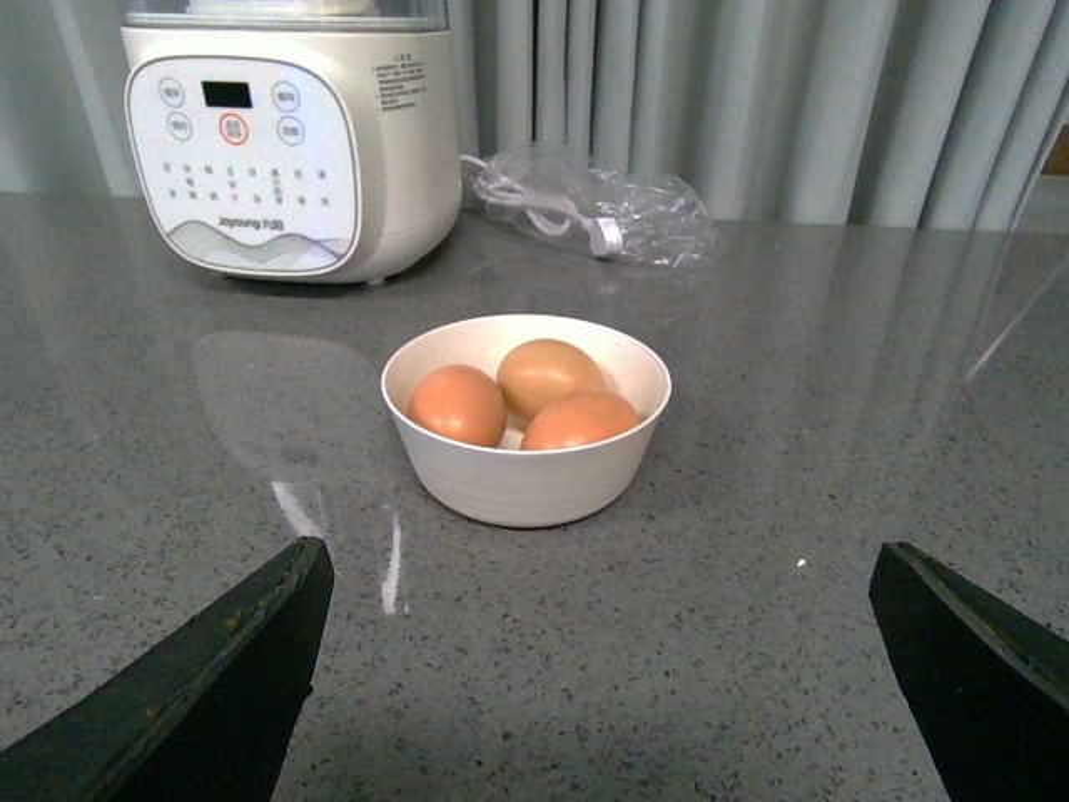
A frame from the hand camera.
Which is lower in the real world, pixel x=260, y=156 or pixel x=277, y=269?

pixel x=277, y=269

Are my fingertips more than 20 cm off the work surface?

no

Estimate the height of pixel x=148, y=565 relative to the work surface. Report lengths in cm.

0.0 cm

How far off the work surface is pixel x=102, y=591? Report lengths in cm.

0.0 cm

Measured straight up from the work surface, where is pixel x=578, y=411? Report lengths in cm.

4.5 cm

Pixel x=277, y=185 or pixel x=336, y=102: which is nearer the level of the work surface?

pixel x=277, y=185

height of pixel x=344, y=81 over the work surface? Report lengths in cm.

14.4 cm

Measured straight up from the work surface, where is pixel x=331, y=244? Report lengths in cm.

4.7 cm

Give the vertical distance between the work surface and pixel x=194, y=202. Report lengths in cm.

7.1 cm

